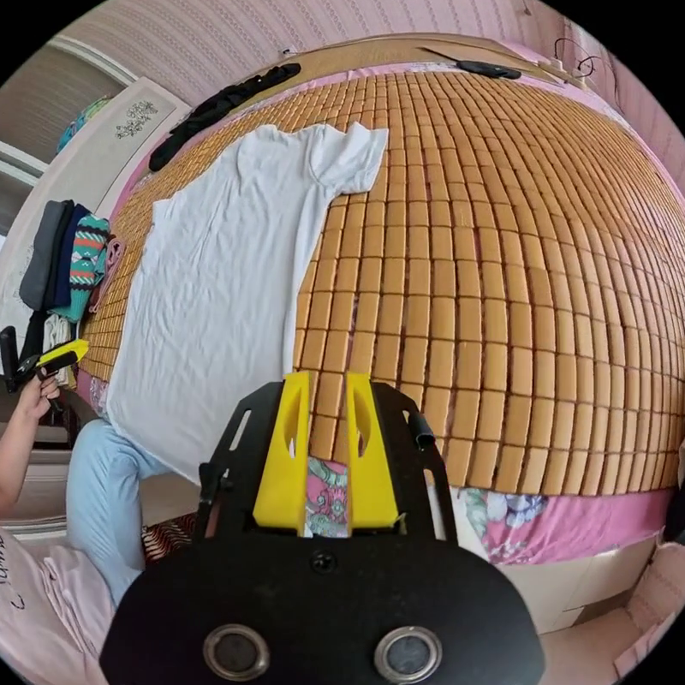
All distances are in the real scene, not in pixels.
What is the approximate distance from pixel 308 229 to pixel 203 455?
29.2cm

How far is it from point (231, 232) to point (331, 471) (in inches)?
13.59

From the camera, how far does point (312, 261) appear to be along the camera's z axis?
0.251 meters

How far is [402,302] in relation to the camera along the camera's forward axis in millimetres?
212

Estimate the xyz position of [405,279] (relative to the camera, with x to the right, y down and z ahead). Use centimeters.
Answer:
(5.9, -5.9, 21.9)

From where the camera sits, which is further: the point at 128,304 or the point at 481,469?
the point at 128,304

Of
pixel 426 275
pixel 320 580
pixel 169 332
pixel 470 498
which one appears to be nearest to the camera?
pixel 320 580

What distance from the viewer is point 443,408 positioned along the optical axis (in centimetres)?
17.8

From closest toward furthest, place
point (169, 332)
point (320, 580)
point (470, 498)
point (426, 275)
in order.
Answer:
1. point (320, 580)
2. point (470, 498)
3. point (426, 275)
4. point (169, 332)

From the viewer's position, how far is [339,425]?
199 mm

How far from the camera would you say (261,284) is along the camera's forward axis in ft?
0.846

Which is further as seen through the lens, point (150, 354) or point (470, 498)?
point (150, 354)

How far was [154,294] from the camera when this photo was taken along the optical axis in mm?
334

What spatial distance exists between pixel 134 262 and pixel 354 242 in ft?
1.886

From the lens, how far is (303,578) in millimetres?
34

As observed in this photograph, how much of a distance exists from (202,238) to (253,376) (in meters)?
0.282

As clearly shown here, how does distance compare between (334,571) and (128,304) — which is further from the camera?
(128,304)

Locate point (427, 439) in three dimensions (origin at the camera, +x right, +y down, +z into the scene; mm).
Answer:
(31, 33, 78)

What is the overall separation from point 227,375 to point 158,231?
0.421 meters

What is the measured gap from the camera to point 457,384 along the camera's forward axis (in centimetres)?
17.9

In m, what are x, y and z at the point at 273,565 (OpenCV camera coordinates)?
(-0.014, 0.047, 0.036)

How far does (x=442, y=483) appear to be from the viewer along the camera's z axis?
6.3cm

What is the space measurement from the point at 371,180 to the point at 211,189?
343 millimetres
